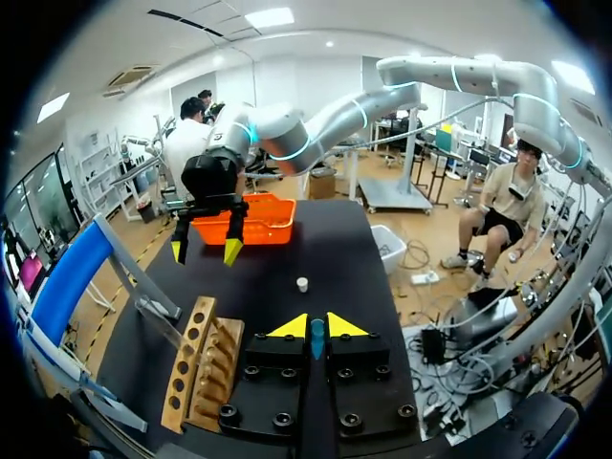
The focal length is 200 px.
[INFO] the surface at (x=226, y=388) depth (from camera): 24.1 centimeters
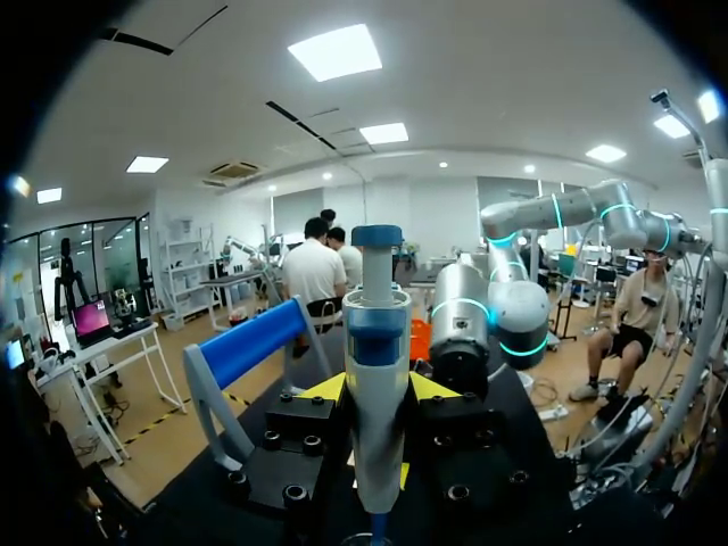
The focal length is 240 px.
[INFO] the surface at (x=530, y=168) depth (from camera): 373.9 centimeters
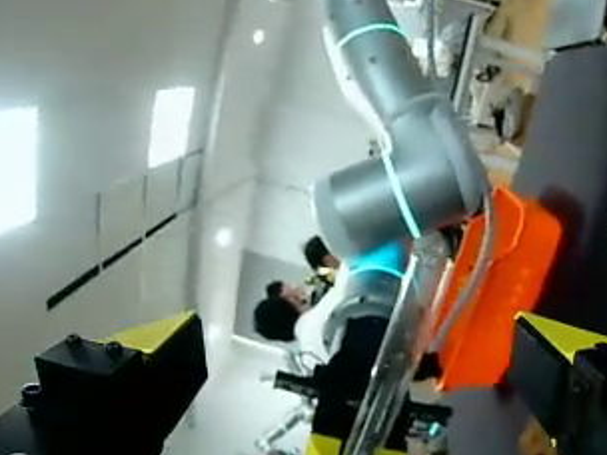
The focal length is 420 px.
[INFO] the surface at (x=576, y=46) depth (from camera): 175.0 centimeters
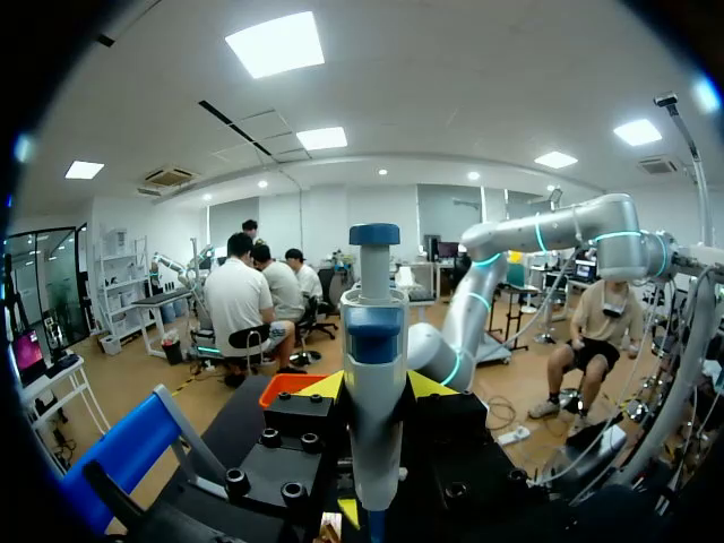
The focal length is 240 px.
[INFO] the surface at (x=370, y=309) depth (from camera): 8.2 centimeters
